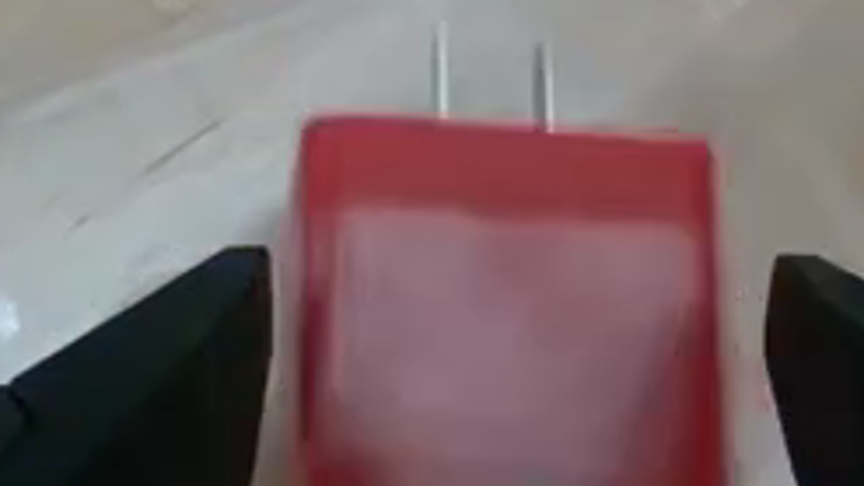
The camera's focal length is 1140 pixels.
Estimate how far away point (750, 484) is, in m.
0.142
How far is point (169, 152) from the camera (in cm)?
14.5
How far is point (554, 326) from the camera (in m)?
0.108
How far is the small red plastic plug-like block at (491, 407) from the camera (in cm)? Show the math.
Real size ≈ 4.0 cm
Edge pixels: (301, 411), (721, 404)
Size in pixels = sqrt((721 - 301)^2 + (411 - 404)^2) = 420 px
Distance = focal length * real size / size in pixels = 1140 * 4.0 / 420 = 10.9 cm
